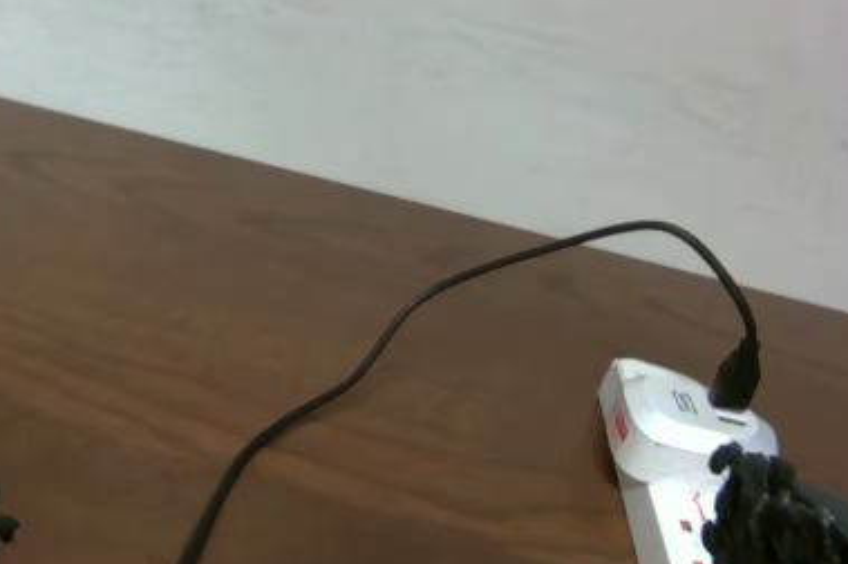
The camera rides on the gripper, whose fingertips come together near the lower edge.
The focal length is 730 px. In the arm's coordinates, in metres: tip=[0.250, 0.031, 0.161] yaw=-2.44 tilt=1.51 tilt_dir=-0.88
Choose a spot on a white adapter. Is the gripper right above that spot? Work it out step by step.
White adapter: at (665, 426)
Going straight down, the gripper lands: below the image
Offset right in the image ≈ 0.170 m
Offset up in the image ≈ 0.190 m
Image right, in the arm's axes = (cos(yaw), sin(yaw)) = (cos(-2.44), sin(-2.44)) = (-0.764, -0.645)
Image up, in the arm's axes = (-sin(yaw), cos(yaw)) = (0.645, -0.764)
Move = offset right · image right + offset up · image up = 0.170 · (-0.764, -0.645) + 0.190 · (0.645, -0.764) = (-0.007, -0.255) m
Target = tip + move = (0.250, 0.031) + (-0.007, -0.255) = (0.243, -0.224) m
Distance to move = √((-0.007)² + (-0.255)²) = 0.255 m
Lined up (within 0.02 m)? 0.255 ≥ 0.02, so no
